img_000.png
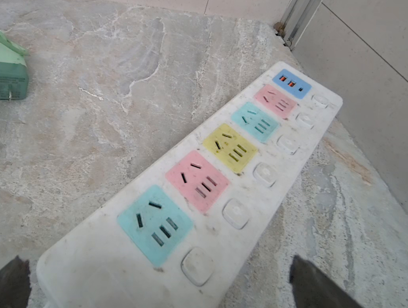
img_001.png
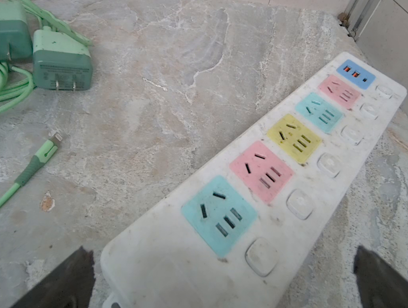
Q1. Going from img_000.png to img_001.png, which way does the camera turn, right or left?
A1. Left

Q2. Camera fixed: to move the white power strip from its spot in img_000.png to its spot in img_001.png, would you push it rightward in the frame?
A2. Yes

